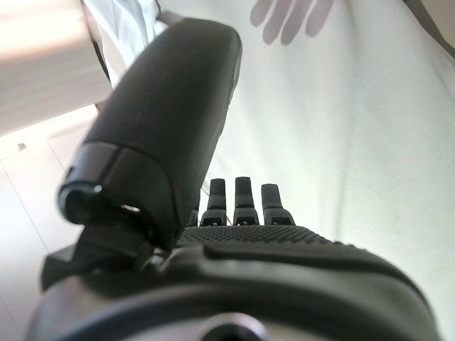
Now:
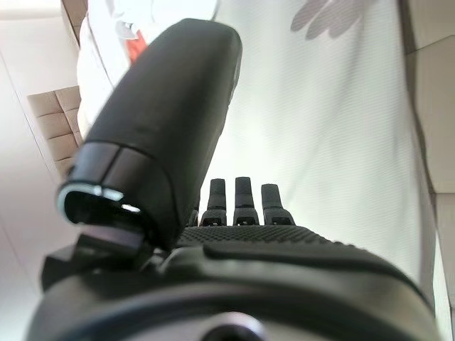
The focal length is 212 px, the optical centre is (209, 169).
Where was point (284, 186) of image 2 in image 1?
[328, 166]
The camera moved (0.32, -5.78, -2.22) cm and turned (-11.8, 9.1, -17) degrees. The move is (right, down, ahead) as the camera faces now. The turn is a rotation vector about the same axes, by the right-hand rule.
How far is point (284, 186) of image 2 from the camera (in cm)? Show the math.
Match in image 1: (328, 166)
Lens distortion: small
With the camera's turn undone = (328, 166) rotated by (11.8, -9.1, 17) degrees = (290, 152)
Shift in y = 152 − 186 = -34 px
Pixels from centre = 152 − 169 = -17 px
Depth = (focal length × move down − pixels from centre × move ahead) ÷ shift = (212 × (-5.78) − (-17) × (-2.22)) ÷ (-34) = (-1225.36 − 37.74) ÷ (-34) = -1263.1 ÷ (-34) = 37.1 cm
